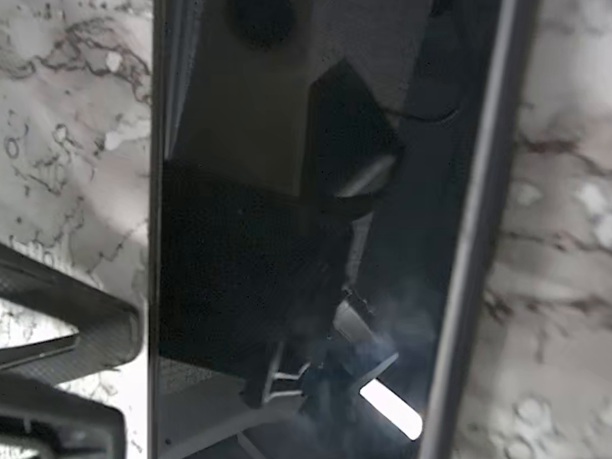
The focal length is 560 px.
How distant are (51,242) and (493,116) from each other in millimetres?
127

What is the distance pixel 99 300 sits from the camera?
14.0 centimetres

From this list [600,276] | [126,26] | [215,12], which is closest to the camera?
[600,276]

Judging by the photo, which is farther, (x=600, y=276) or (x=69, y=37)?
(x=69, y=37)

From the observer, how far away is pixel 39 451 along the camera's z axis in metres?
0.102

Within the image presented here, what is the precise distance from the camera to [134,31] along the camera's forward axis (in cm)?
13.6

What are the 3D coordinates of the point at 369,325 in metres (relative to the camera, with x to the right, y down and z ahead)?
(0.012, 0.017, 0.102)

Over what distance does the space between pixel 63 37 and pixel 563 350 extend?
13.3 centimetres

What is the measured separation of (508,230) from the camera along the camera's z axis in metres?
0.096

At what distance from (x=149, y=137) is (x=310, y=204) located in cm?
4.3

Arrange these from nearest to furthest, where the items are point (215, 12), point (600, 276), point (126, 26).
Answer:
point (600, 276) → point (215, 12) → point (126, 26)

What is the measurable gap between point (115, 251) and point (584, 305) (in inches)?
4.41

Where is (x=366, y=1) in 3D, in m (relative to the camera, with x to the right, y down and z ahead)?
(0.010, -0.034, 0.097)

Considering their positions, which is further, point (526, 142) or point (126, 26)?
point (126, 26)

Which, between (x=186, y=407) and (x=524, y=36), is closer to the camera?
(x=524, y=36)

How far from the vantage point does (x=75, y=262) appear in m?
0.158

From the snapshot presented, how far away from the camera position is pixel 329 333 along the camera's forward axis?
106 mm

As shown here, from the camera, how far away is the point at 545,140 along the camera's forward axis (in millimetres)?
92

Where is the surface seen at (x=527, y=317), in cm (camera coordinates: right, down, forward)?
(3.9, 1.5, 9.5)

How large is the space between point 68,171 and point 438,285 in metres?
0.106

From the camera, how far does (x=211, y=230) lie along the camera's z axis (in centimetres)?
11.9

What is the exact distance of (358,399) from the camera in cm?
10.4

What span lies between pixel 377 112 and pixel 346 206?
0.016 metres
